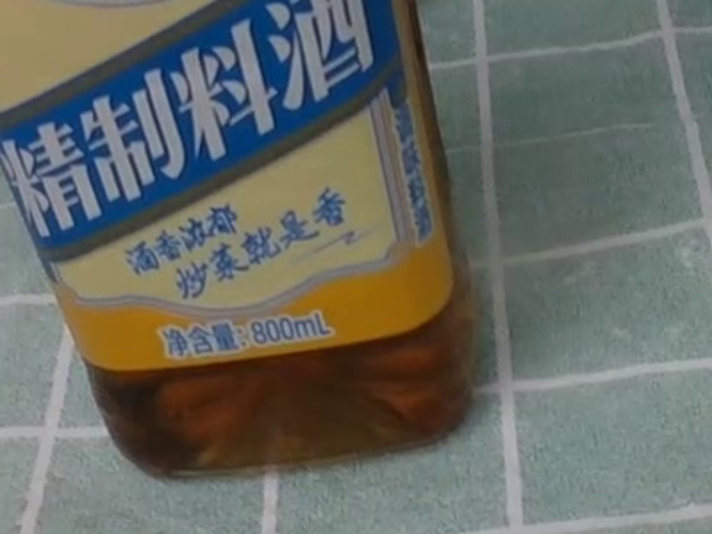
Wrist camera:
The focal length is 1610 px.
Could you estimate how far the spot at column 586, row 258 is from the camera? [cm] Somewhere near 35.5 cm.
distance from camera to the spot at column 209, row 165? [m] About 0.271 m.
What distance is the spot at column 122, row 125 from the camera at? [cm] Roughly 26.5 cm from the viewpoint.
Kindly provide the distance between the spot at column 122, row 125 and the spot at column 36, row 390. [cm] Around 10.8 cm, point to point.
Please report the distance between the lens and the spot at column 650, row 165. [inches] 14.8 in or so.
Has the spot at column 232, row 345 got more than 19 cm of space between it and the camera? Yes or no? Yes
